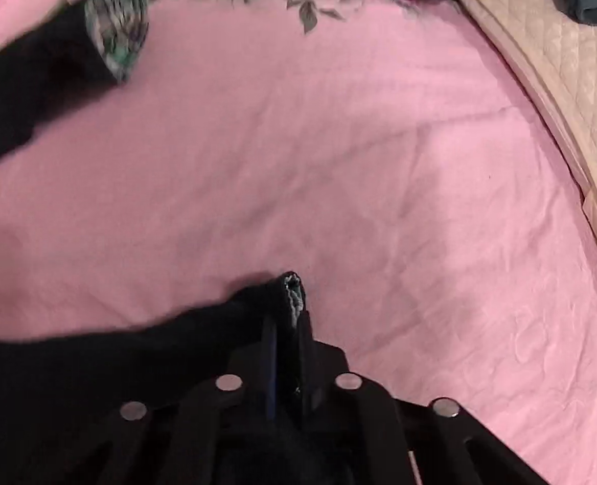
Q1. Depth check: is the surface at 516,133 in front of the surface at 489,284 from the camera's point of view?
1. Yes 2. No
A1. 2. No

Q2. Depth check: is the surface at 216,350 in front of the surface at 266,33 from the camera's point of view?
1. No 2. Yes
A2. 2. Yes

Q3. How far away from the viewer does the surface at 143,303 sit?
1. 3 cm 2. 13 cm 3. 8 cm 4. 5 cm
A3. 2. 13 cm

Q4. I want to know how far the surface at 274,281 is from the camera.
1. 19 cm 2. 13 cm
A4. 2. 13 cm

